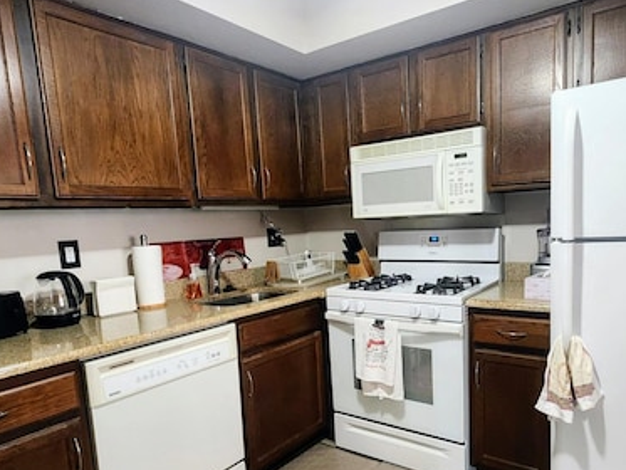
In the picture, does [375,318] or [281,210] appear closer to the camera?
[375,318]

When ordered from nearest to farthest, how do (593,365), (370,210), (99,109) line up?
1. (593,365)
2. (99,109)
3. (370,210)

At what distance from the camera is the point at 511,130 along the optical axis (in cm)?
207

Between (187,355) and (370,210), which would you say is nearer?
(187,355)

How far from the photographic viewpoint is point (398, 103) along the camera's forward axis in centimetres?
246

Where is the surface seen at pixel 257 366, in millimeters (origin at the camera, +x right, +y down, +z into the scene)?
(-249, 635, 2052)

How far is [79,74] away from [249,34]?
0.77 m

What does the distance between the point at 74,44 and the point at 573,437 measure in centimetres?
244

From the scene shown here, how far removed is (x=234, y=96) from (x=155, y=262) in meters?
1.00

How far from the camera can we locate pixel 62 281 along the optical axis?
194 centimetres

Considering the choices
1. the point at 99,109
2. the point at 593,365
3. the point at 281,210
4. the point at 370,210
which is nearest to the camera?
the point at 593,365

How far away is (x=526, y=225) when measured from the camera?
2.31 m

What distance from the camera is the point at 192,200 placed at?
7.53 feet

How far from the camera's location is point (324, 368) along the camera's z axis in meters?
2.41

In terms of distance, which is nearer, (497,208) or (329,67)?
(497,208)

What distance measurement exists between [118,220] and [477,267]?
1916 millimetres

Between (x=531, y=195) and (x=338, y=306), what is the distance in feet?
4.03

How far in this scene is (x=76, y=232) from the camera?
2.19 meters

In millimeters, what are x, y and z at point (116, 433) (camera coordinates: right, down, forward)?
(-684, 716, 1577)

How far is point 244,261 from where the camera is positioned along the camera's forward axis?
2.84m

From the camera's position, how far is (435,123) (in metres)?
2.32

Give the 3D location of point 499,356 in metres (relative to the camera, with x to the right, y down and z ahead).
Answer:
(0.83, 0.54, 1.78)

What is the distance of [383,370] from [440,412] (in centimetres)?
34
